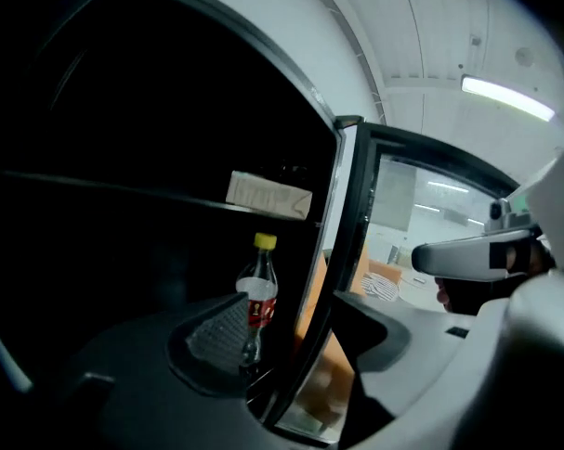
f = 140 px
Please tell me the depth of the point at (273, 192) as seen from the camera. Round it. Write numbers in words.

eighteen centimetres

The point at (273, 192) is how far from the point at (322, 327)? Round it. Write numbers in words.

twenty-three centimetres

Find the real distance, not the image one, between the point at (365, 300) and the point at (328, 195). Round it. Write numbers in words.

seventeen centimetres

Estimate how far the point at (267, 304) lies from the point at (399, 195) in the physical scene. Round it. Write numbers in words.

twenty-six centimetres

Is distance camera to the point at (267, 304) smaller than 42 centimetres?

yes

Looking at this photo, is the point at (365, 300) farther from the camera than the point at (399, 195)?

no

